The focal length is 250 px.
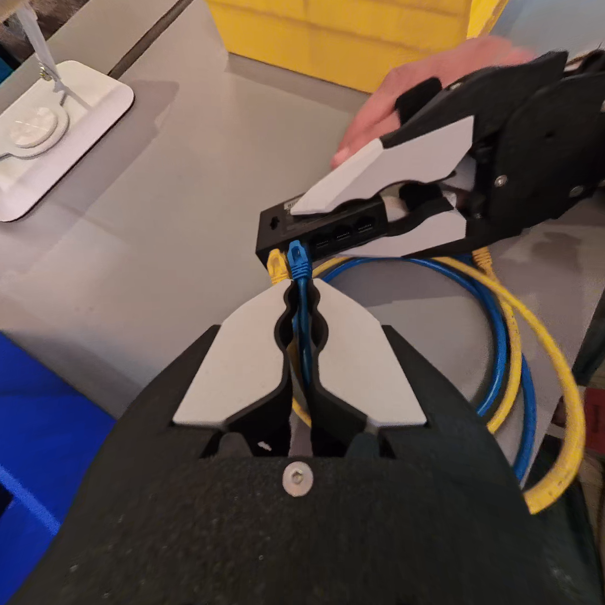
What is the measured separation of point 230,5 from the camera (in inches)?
10.51

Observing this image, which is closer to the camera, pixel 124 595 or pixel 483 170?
pixel 124 595

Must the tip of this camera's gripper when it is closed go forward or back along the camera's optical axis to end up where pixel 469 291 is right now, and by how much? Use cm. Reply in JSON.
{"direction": "forward", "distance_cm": 6.2}

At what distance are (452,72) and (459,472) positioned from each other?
0.19 metres

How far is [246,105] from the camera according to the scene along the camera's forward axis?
29.7 centimetres

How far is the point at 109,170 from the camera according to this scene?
297 millimetres

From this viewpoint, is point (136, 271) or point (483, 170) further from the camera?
point (136, 271)

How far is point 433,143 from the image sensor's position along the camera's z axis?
0.409 ft

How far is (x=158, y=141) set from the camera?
299 mm

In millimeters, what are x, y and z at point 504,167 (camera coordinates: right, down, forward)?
(103, -68, 129)

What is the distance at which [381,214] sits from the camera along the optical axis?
0.15 metres

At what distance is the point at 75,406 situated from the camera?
20.0 centimetres

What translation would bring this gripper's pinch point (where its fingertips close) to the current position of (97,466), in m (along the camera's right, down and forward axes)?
(-0.043, 0.045, -0.088)

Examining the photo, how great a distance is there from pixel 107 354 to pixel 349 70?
14.66 inches

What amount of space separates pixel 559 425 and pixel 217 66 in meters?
0.56

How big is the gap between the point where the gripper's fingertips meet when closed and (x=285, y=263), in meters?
0.02

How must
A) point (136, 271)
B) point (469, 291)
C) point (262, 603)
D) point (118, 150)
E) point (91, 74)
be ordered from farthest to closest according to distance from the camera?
1. point (91, 74)
2. point (118, 150)
3. point (136, 271)
4. point (469, 291)
5. point (262, 603)

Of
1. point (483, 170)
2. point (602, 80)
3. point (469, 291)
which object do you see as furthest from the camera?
point (469, 291)

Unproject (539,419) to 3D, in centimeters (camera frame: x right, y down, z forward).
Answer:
(16.5, 8.1, 17.7)

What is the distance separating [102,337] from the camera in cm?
23.9

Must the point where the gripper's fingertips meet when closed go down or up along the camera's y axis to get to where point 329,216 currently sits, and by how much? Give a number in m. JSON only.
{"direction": "up", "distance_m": 0.041}

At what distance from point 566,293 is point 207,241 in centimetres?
31.0

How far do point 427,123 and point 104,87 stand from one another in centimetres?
43.2

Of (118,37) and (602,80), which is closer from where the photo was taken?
(602,80)

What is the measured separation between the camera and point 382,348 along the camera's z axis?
84 millimetres

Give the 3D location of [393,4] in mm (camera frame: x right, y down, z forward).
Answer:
(72, -238, 203)

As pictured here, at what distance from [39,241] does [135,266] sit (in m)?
0.13
